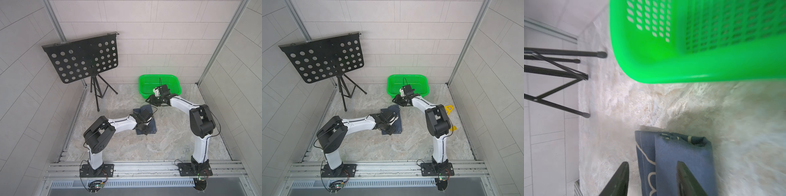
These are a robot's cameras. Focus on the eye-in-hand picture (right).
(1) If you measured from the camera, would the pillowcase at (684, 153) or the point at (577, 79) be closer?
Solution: pillowcase at (684, 153)
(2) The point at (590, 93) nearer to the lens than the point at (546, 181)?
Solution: yes
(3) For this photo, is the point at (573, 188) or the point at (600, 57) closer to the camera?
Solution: point at (600, 57)
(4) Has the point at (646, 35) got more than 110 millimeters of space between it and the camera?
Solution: yes
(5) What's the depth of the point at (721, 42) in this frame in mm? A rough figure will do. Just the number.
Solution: 137
